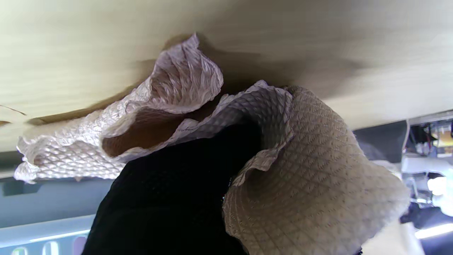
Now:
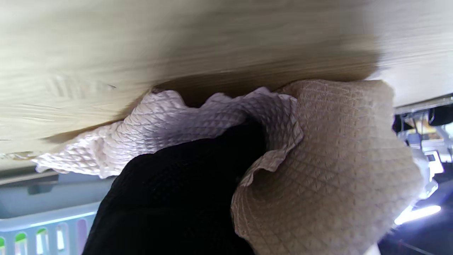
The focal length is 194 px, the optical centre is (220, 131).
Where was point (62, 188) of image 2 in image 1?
[54, 189]
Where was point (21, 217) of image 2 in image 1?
out of view
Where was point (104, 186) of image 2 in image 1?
hidden
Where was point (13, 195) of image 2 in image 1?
out of view
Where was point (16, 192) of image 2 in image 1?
out of view
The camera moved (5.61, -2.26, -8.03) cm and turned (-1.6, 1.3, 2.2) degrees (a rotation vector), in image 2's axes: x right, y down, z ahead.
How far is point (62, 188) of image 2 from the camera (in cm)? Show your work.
Match in image 1: (54, 189)
Lens distortion: small
With the camera's turn undone = (54, 189) rotated by (1.6, -1.3, -2.2) degrees = (50, 191)
Disparity in x = 50 − 62 = -12 px
Pixels from centre = 50 − 220 = -170 px
Depth = (focal length × move right − pixels from centre × move ahead) / disparity = (194 × 5.61 − (-170) × (-8.03)) / (-12) = (1088.34 − 1365.1) / (-12) = -276.76 / (-12) = 23.1 cm
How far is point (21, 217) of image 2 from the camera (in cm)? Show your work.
Match in image 1: out of view, so can't triangulate
Depth by eye ≈ 20.4 cm
